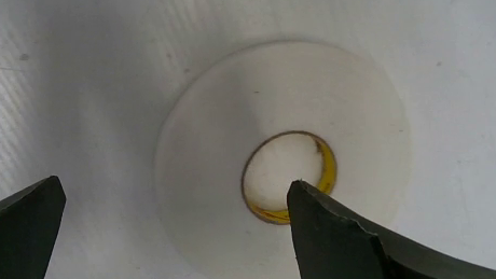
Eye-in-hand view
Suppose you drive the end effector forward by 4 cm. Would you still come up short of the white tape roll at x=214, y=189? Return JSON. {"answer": false}
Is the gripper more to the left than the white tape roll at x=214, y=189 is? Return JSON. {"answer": true}
